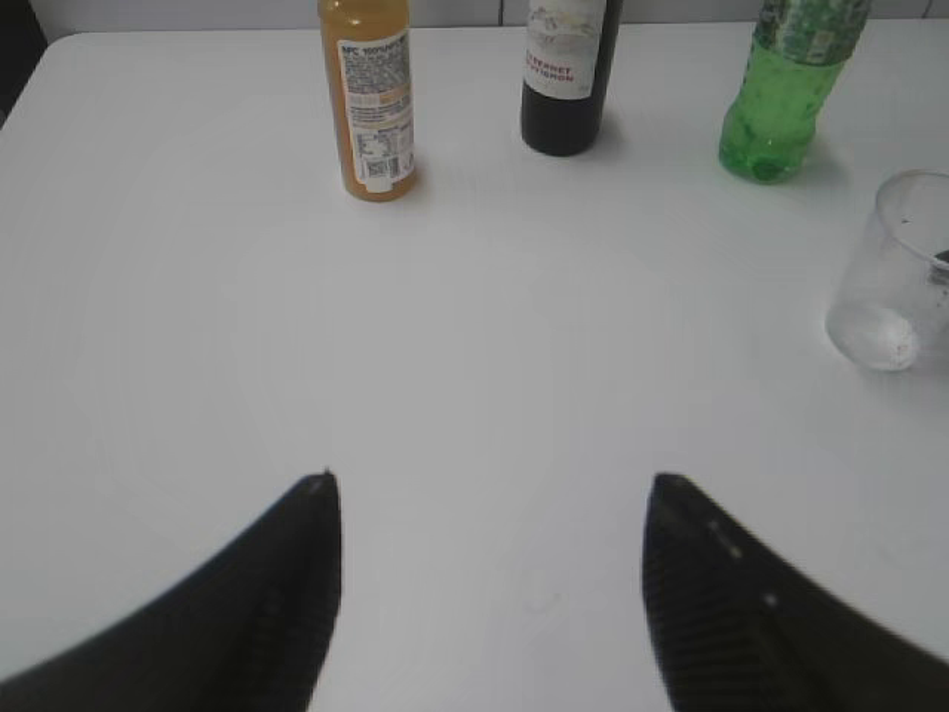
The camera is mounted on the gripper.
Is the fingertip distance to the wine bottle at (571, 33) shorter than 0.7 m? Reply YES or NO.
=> YES
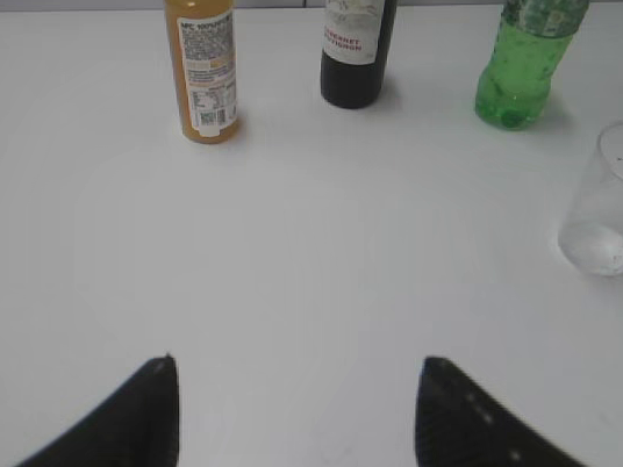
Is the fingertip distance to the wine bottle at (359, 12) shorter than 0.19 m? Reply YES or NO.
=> NO
